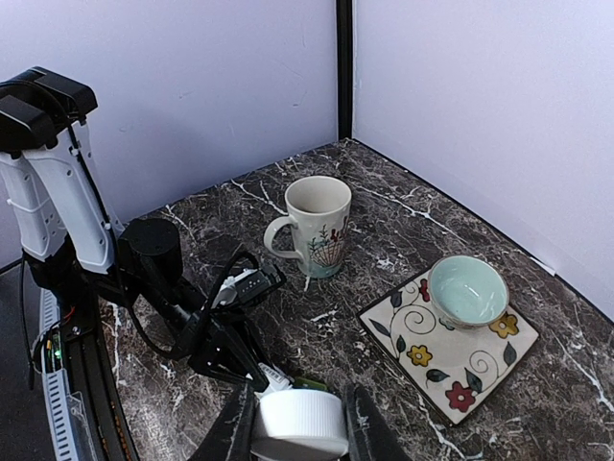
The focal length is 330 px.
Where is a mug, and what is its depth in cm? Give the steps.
Position in the image: (318, 201)
Endpoints: (297, 259), (338, 179)
Apparent size = √((338 − 297)² + (259 − 179)²) = 90 px
Physical size ≈ 13.2 cm
Distance = focal length × physical size ÷ apparent size = 330 × 13.2 ÷ 90 = 48.4 cm
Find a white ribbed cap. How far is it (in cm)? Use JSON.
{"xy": [299, 424], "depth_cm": 7.2}
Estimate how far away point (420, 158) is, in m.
0.720
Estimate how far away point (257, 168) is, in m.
0.849
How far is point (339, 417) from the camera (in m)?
0.077
